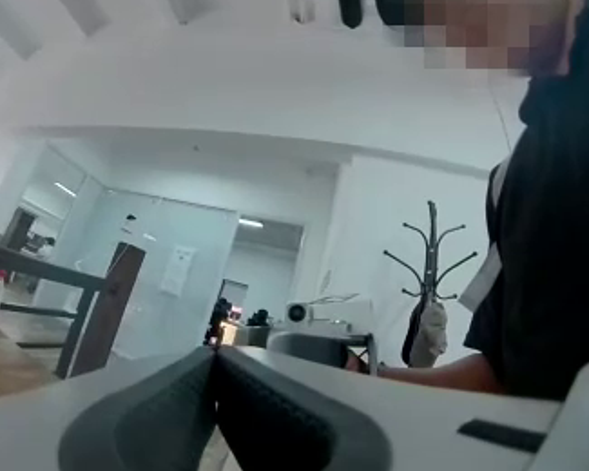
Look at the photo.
Prompt: Which is at a greater distance from the camera, the surface at x=182, y=245 or the surface at x=100, y=118?
Response: the surface at x=182, y=245

Prompt: The surface at x=38, y=227 is how far from the camera (m)?
Response: 3.08 m

Prompt: Along the viewing direction, how far away is the surface at x=142, y=281 (m)?
Response: 3.41 m

